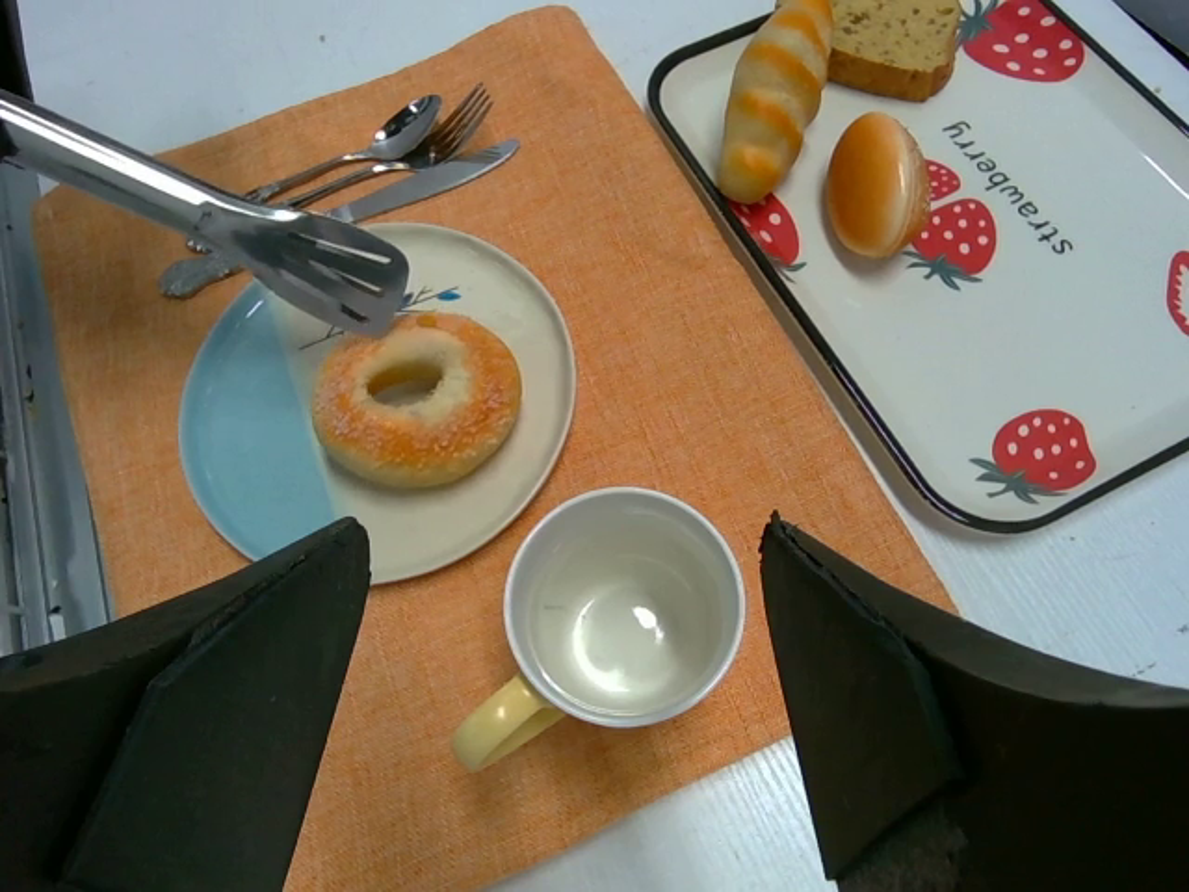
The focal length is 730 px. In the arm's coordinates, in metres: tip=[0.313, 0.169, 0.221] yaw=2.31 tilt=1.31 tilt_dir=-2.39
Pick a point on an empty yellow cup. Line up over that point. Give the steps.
Empty yellow cup: at (623, 623)
Going straight down, the gripper lands at: (593, 668)
Gap right in the image ≈ 0.013 m
Gap up in the image ≈ 0.020 m
Image right, in the arm's axes = (cos(yaw), sin(yaw)) = (cos(2.31), sin(2.31)) = (-0.674, 0.739)
Image up, in the arm's axes = (-sin(yaw), cos(yaw)) = (-0.739, -0.674)
Move = gap right × image right + gap up × image up = 0.013 × (-0.674, 0.739) + 0.020 × (-0.739, -0.674) = (-0.024, -0.004) m
Target = tip + move = (0.313, 0.169) + (-0.024, -0.004) = (0.289, 0.165) m
Length of the move = √((-0.024)² + (-0.004)²) = 0.024 m
Already lined up (within 0.02 m)? 0.024 ≥ 0.02, so no
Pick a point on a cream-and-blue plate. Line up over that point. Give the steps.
Cream-and-blue plate: at (242, 428)
Going straight down, the gripper lands at: (593, 668)
Gap right in the image ≈ -0.185 m
Gap up in the image ≈ 0.120 m
Image right, in the arm's axes = (cos(yaw), sin(yaw)) = (cos(2.31), sin(2.31)) = (-0.674, 0.739)
Image up, in the arm's axes = (-sin(yaw), cos(yaw)) = (-0.739, -0.674)
Move = gap right × image right + gap up × image up = -0.185 × (-0.674, 0.739) + 0.120 × (-0.739, -0.674) = (0.036, -0.218) m
Target = tip + move = (0.313, 0.169) + (0.036, -0.218) = (0.349, -0.049) m
Length of the move = √(0.036² + (-0.218)²) = 0.221 m
Already lined up (within 0.02 m)? 0.221 ≥ 0.02, so no
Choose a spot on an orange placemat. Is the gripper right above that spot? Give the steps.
Orange placemat: at (706, 409)
Going straight down, the gripper lands at: (593, 668)
Gap right in the image ≈ 0.056 m
Gap up in the image ≈ 0.129 m
Image right, in the arm's axes = (cos(yaw), sin(yaw)) = (cos(2.31), sin(2.31)) = (-0.674, 0.739)
Image up, in the arm's axes = (-sin(yaw), cos(yaw)) = (-0.739, -0.674)
Move = gap right × image right + gap up × image up = 0.056 × (-0.674, 0.739) + 0.129 × (-0.739, -0.674) = (-0.133, -0.046) m
Target = tip + move = (0.313, 0.169) + (-0.133, -0.046) = (0.180, 0.123) m
Length of the move = √((-0.133)² + (-0.046)²) = 0.141 m
Lined up (within 0.02 m)? 0.141 ≥ 0.02, so no
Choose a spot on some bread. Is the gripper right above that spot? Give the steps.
Bread: at (415, 396)
Going straight down, the gripper lands at: (593, 668)
Gap right in the image ≈ -0.091 m
Gap up in the image ≈ 0.129 m
Image right, in the arm's axes = (cos(yaw), sin(yaw)) = (cos(2.31), sin(2.31)) = (-0.674, 0.739)
Image up, in the arm's axes = (-sin(yaw), cos(yaw)) = (-0.739, -0.674)
Move = gap right × image right + gap up × image up = -0.091 × (-0.674, 0.739) + 0.129 × (-0.739, -0.674) = (-0.034, -0.154) m
Target = tip + move = (0.313, 0.169) + (-0.034, -0.154) = (0.279, 0.015) m
Length of the move = √((-0.034)² + (-0.154)²) = 0.158 m
Lined up (within 0.02 m)? 0.158 ≥ 0.02, so no
